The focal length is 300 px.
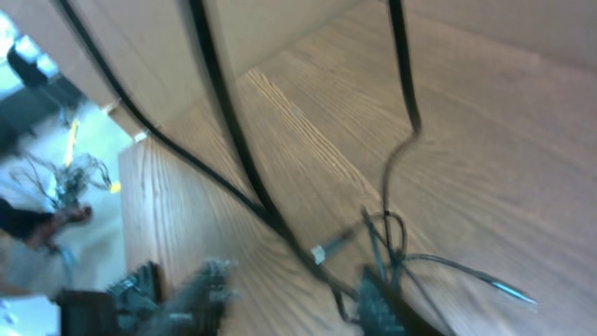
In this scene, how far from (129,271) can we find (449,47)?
74.4cm

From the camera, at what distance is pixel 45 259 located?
2.013 m

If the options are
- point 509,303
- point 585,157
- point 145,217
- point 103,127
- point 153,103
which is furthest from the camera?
point 103,127

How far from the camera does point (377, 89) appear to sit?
1.975 ft

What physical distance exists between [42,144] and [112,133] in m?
1.060

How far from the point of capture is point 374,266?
0.393 metres

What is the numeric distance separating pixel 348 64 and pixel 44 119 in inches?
158.80

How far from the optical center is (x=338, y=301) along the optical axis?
15.03 inches

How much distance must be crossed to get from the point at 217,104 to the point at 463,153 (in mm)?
570

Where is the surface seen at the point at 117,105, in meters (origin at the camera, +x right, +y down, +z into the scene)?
(-0.432, -0.146, 0.726)

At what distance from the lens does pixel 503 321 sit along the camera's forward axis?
12.33 inches

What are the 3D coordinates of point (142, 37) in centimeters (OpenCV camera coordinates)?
(-34.3, -28.7, 67.0)

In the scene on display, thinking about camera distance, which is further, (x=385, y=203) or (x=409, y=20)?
(x=409, y=20)

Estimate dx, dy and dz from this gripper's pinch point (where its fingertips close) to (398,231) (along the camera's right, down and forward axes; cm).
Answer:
(14.0, 5.4, 31.5)

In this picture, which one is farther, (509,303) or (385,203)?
(385,203)

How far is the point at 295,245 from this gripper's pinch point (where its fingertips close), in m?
0.365

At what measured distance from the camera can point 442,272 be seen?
36.1 centimetres

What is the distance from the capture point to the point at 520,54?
0.531 m

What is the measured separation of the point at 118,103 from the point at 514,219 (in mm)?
812

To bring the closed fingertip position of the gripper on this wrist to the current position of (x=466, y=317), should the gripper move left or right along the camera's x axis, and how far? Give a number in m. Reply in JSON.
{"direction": "right", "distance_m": 0.186}

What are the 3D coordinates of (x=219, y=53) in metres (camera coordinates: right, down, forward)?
(-0.195, -0.289, 0.774)

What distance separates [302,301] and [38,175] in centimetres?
332.6

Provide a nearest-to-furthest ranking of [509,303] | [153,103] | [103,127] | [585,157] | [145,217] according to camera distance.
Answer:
[509,303] → [585,157] → [145,217] → [153,103] → [103,127]

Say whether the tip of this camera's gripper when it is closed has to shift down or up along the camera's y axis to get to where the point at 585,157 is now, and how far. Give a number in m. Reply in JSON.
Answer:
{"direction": "up", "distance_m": 0.047}

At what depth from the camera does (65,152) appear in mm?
2903

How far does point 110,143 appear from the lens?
2.722m
